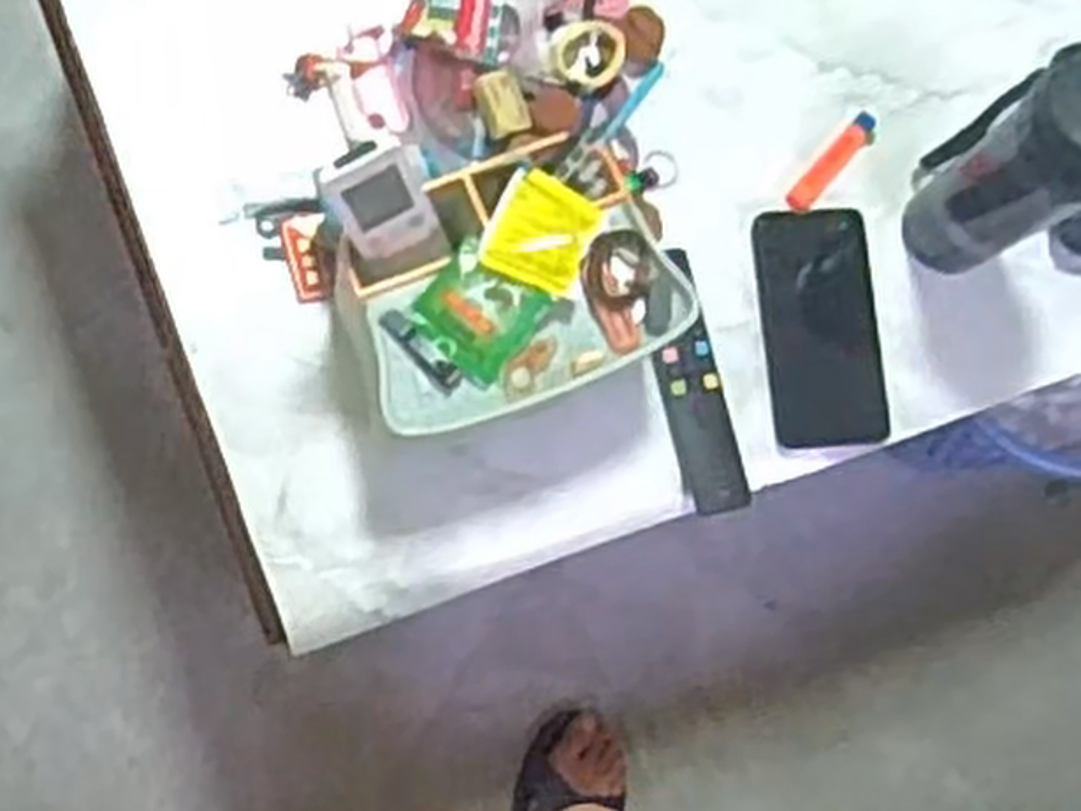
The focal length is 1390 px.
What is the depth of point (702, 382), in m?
0.915
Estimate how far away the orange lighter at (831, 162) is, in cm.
96.0
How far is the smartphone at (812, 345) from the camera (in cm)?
94.1
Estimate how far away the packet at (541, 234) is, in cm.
81.1
